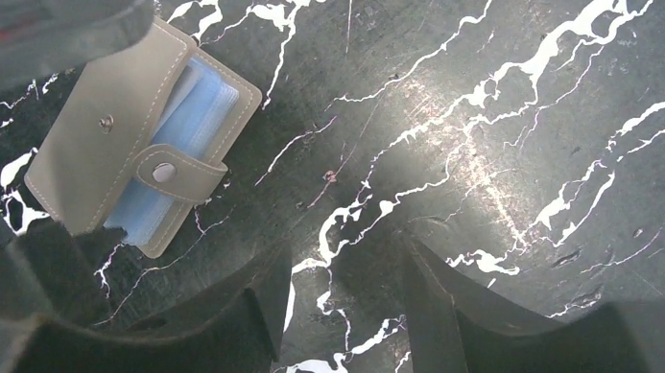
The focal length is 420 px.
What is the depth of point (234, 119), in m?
0.21
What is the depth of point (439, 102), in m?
0.20
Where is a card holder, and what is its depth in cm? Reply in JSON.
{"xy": [159, 107], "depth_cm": 17.4}
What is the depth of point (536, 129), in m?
0.20
